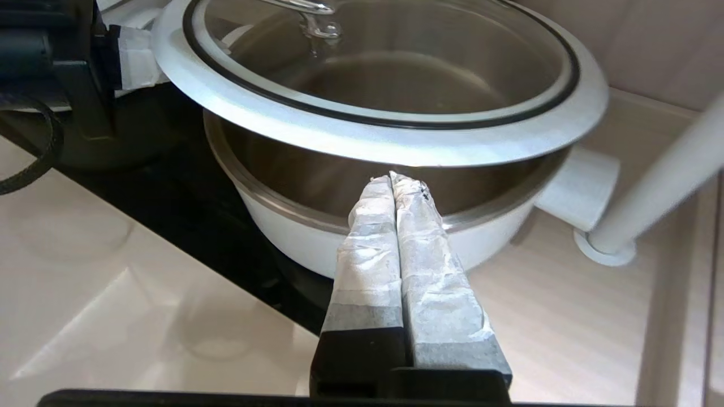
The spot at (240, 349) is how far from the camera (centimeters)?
31
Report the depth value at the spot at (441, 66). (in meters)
0.43
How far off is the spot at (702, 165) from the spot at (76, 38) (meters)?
0.41
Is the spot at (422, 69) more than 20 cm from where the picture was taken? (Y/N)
Y
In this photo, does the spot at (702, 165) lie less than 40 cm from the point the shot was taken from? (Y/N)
Y
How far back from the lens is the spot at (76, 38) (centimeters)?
20
